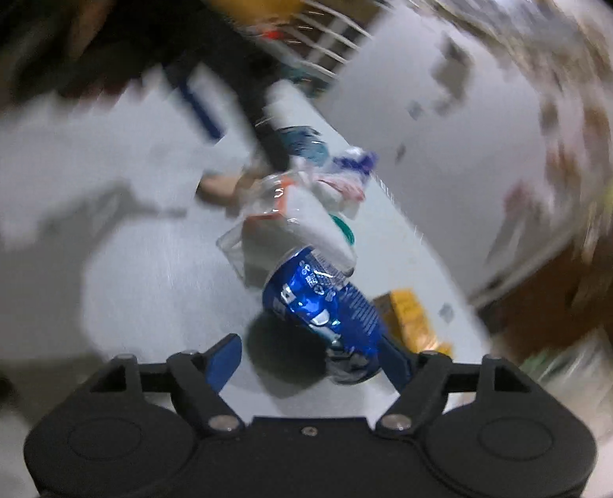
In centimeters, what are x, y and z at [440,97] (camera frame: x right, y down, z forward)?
(50.0, -58.1, 92.0)

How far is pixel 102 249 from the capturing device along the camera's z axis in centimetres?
18.4

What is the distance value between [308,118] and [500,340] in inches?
101.23

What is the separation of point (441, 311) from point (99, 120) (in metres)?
0.516

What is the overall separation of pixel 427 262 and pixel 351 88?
1.099 m

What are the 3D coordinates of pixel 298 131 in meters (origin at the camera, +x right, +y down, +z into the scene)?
(-0.012, -0.165, 0.388)

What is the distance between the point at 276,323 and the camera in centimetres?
22.8

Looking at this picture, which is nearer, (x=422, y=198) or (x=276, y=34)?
(x=422, y=198)

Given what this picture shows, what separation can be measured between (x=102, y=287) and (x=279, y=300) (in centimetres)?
12.7

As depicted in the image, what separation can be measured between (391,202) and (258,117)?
42.0 cm

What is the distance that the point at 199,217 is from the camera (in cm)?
26.0

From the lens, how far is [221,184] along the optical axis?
28.2cm

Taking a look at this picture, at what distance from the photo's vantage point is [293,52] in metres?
1.147

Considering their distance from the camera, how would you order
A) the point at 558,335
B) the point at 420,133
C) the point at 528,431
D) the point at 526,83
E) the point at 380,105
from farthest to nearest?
the point at 558,335 → the point at 380,105 → the point at 420,133 → the point at 526,83 → the point at 528,431

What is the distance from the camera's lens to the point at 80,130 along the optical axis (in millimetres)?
240

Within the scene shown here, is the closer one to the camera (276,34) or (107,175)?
(107,175)

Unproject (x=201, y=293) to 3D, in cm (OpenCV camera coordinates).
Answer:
(-8.0, 3.3, 21.1)

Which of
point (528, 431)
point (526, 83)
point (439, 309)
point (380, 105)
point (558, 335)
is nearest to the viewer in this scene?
point (528, 431)

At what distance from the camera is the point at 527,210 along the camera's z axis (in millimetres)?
738

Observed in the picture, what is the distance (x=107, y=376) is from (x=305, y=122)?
58.9 centimetres

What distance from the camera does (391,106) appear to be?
108.4 cm

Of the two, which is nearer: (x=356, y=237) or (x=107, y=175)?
(x=107, y=175)

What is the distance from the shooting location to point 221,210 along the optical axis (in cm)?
28.0
